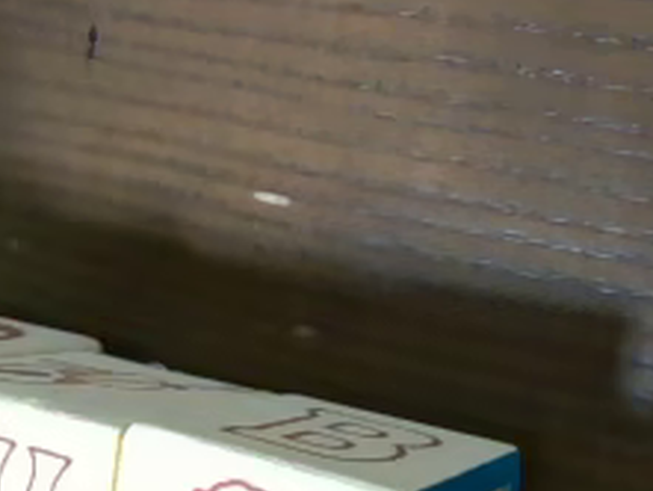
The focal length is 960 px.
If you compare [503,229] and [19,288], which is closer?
[503,229]

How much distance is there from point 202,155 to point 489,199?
0.042 m

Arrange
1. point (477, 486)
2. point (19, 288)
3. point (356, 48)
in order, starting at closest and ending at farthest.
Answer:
point (477, 486)
point (356, 48)
point (19, 288)

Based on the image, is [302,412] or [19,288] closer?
[302,412]

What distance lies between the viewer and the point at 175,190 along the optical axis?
13.7 cm

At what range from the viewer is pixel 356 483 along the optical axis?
84 millimetres

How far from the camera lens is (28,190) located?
149 millimetres

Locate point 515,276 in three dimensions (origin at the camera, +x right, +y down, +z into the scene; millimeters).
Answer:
(23, 4, 112)

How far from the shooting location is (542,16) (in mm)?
112

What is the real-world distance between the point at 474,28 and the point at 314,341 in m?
0.044

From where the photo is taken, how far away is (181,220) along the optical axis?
136 mm

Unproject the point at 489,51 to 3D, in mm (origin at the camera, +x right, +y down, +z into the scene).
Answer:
(20, -23, 115)

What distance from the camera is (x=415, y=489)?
0.276ft

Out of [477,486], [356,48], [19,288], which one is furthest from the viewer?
[19,288]

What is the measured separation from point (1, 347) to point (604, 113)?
0.080 metres

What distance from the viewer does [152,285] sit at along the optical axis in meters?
0.138

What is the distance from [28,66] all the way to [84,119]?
0.014 m

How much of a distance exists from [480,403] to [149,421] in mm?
39

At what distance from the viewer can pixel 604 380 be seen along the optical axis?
10.6 centimetres

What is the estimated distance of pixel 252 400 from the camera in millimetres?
110

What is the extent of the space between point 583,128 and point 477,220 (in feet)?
0.055

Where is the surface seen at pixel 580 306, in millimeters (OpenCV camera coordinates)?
(29, 7, 108)
